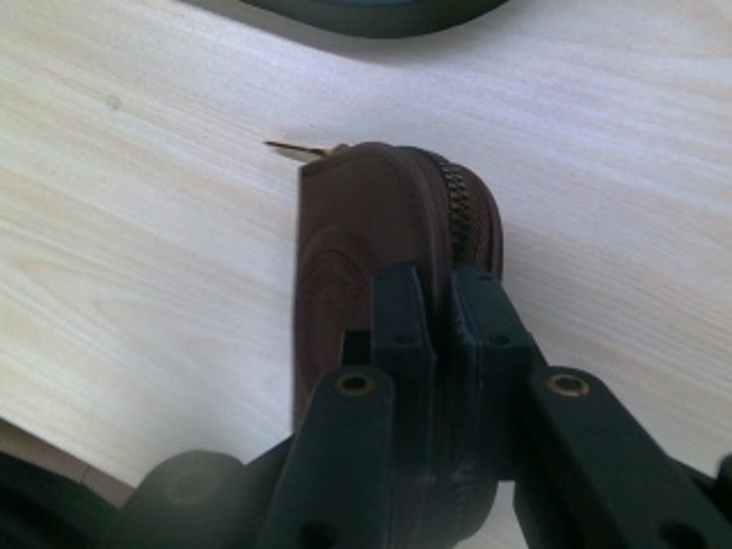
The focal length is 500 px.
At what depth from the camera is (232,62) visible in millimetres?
184

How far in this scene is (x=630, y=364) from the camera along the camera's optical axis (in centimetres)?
16.7

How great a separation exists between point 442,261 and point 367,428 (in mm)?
49

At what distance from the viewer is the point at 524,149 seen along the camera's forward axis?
0.17 meters

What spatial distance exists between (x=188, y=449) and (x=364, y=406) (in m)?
0.17

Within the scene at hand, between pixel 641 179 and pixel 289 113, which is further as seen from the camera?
pixel 289 113

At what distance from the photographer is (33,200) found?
0.21m

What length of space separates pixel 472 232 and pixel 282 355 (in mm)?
115

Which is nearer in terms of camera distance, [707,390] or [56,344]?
[707,390]

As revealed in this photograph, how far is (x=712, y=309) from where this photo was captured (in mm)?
159

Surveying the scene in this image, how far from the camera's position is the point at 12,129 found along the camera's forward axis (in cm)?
21.0

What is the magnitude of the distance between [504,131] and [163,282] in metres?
0.14

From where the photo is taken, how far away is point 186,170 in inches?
7.64

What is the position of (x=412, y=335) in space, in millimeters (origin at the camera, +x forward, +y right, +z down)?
(77, 7, 9)

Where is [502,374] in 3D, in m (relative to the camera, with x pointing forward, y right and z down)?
(0.073, 0.020, 0.015)

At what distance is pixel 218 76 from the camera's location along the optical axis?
18.6cm

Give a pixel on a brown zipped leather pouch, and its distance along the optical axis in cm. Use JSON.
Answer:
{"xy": [360, 229], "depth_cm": 11.6}

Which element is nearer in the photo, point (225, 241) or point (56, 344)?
point (225, 241)
